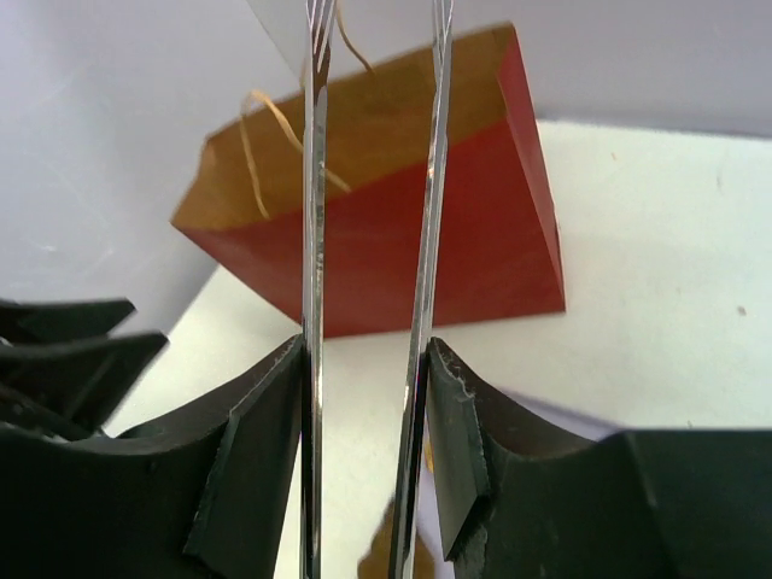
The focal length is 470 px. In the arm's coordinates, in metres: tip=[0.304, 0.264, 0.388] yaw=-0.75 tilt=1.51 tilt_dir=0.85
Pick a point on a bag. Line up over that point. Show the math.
Bag: pixel (499, 247)
Going straight down, the gripper lands at: (544, 532)
Error right in the picture ≈ 0.020 m, after correcting for the viewing angle (in raw pixels, the point is left of the landing spot)
Error up in the picture ≈ 0.210 m
Picture right, in the arm's axes = (cos(yaw), sin(yaw)) = (cos(-0.75), sin(-0.75)) = (0.732, -0.682)
Picture up, in the arm's axes = (-sin(yaw), cos(yaw)) = (0.682, 0.732)
Move = error right × picture right + error up × picture up = 0.020 × (0.732, -0.682) + 0.210 × (0.682, 0.732) = (0.158, 0.140) m
Goal = tip + move = (0.304, 0.264) + (0.158, 0.140) = (0.462, 0.404) m
Distance to move = √(0.158² + 0.140²) = 0.211 m
Already lined up (within 0.02 m)? 0.211 ≥ 0.02, so no
